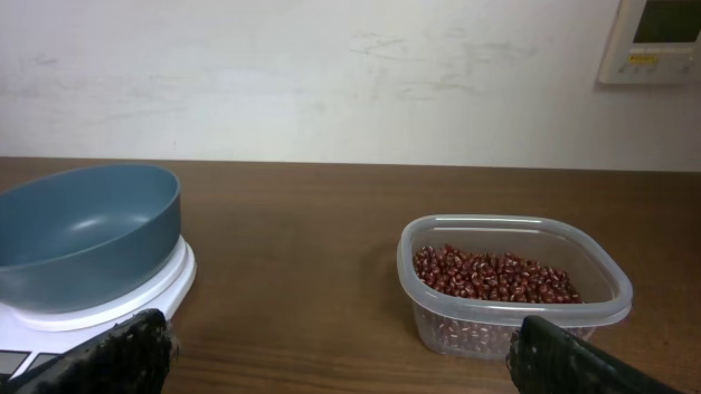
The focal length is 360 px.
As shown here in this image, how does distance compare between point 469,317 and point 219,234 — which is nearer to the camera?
point 469,317

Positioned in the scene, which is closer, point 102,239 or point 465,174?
point 102,239

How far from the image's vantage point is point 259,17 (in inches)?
21.17

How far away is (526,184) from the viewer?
1.845 ft

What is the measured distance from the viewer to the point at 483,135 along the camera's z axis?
0.597m

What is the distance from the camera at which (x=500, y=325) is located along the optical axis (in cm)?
23.7

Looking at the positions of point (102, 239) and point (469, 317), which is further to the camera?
point (102, 239)

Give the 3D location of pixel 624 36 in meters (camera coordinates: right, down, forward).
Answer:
(0.382, -0.225, 0.507)

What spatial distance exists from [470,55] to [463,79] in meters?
0.036

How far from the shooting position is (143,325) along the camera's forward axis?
0.083 meters

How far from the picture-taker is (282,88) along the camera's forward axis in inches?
23.05

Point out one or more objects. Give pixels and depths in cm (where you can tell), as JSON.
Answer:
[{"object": "teal bowl", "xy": [82, 226], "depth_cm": 36.6}, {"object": "clear tub", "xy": [617, 294]}, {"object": "white scale", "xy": [159, 285], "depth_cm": 31.1}, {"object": "white panel", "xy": [660, 38], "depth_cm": 50.4}]

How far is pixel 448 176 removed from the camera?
58.9 cm

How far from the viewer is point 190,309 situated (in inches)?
13.21

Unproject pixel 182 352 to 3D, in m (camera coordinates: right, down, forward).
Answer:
(-0.138, 0.128, 0.295)

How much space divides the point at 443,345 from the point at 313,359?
0.337ft

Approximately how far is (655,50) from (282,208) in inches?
22.39

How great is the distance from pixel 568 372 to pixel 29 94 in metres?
0.847
